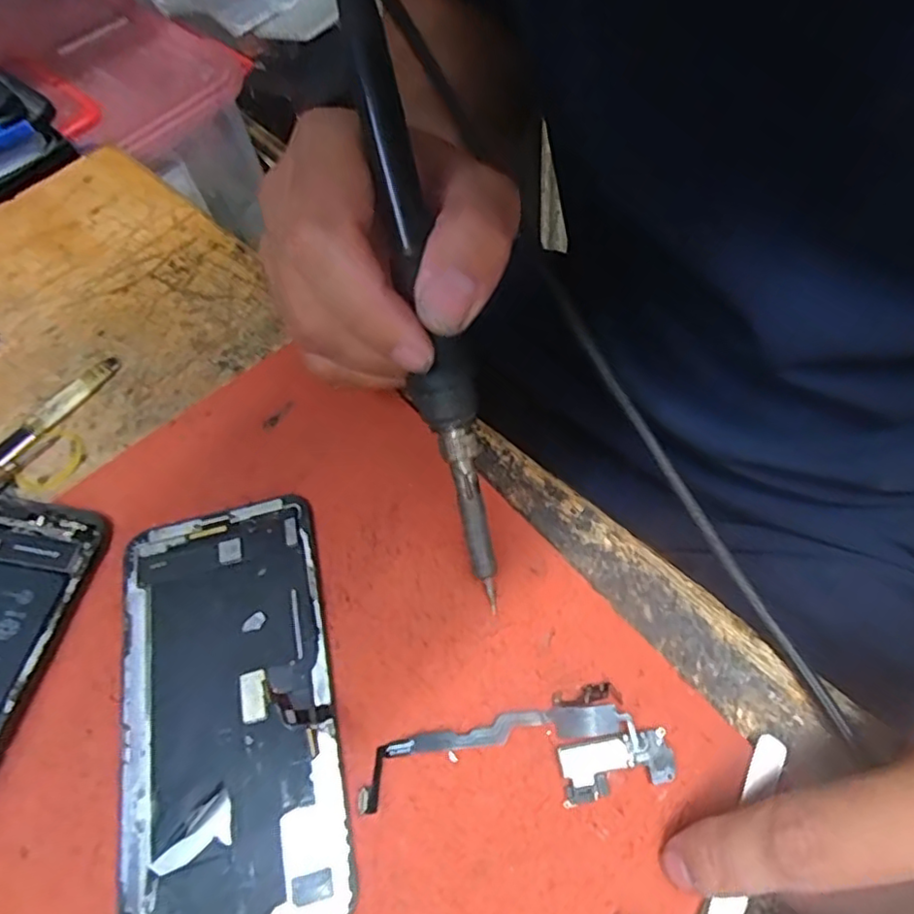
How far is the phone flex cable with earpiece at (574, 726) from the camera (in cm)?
19.5
